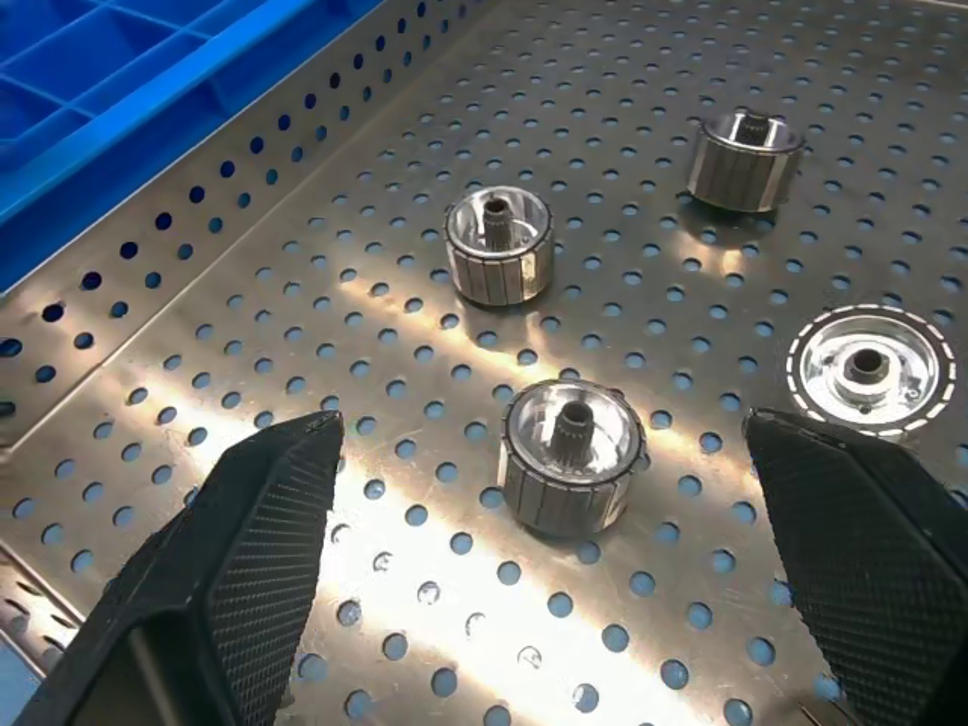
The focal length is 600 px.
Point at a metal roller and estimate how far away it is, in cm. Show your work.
Pixel: (499, 235)
Endpoints: (499, 186), (499, 304)
Apparent size = 304 - 186 = 118 px
Actual size ≈ 4.4 cm
Distance from the camera = focal length · actual size / apparent size = 600 · 4.4 / 118 = 22.4 cm
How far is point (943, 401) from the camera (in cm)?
16.1
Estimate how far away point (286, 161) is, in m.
0.267
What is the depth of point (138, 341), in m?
0.235
